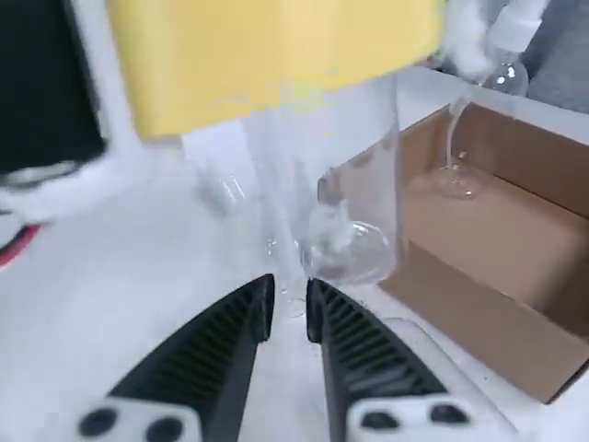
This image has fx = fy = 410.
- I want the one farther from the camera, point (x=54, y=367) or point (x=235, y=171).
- Point (x=235, y=171).
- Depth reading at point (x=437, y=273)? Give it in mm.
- 212 mm.
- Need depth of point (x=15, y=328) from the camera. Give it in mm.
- 238 mm.
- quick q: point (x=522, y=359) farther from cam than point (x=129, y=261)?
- Nope.
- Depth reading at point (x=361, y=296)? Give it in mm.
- 252 mm.
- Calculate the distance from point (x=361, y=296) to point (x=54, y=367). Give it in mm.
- 175 mm.
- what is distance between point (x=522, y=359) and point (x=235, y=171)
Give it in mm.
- 232 mm.
